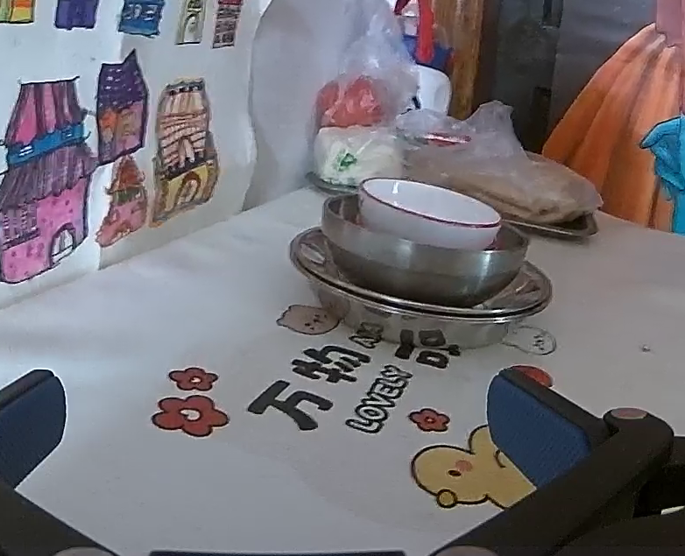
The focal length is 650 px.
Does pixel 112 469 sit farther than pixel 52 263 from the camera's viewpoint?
No

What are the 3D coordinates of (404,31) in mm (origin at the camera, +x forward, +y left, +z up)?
(731, -77, 286)

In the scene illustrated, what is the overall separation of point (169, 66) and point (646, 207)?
0.86 meters

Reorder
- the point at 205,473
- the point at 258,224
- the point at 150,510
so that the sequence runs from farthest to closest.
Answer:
the point at 258,224
the point at 205,473
the point at 150,510

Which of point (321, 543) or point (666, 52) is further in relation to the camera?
point (666, 52)

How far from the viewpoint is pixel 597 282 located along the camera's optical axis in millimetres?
526

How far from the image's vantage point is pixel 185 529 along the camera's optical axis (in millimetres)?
212

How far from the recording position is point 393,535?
0.741ft

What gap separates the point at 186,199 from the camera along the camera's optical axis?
48.1 cm

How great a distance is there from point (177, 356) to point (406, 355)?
12.5cm

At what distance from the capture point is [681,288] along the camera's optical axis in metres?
0.54

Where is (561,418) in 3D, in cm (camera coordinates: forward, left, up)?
(10.6, -3.8, -2.4)

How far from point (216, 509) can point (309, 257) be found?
0.20 meters

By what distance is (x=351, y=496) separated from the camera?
244mm

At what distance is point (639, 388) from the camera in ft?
1.17

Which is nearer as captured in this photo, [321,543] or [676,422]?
[321,543]

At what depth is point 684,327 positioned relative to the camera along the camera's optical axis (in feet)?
1.49

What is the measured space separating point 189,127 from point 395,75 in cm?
30.9

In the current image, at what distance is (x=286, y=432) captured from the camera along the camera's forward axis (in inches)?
10.91

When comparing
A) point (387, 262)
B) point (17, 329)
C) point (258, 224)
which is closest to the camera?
point (17, 329)

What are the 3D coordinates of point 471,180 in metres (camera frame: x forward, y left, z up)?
(0.658, -0.133, 0.097)

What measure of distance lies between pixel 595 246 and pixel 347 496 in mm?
470

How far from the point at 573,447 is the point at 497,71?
101.5cm
